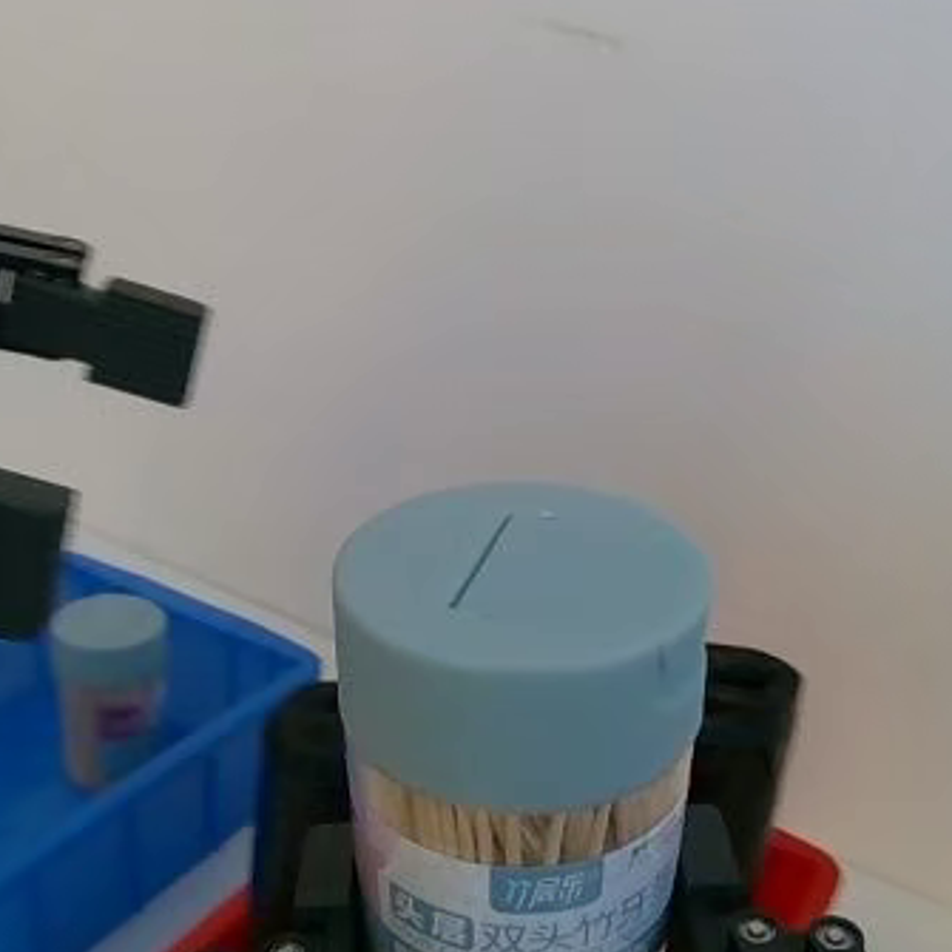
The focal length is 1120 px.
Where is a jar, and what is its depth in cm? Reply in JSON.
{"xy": [521, 623], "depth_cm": 11.9}
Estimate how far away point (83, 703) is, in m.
0.50
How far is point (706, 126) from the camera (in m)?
0.46
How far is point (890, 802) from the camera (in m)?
0.52
